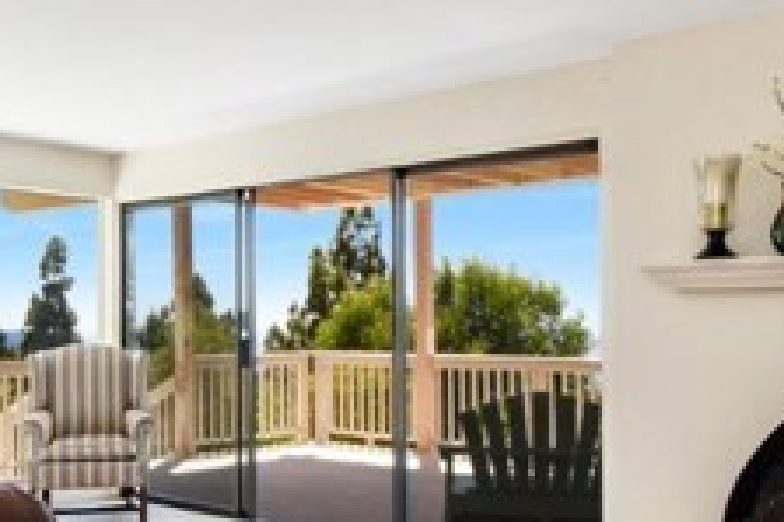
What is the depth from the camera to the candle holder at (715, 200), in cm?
364.6
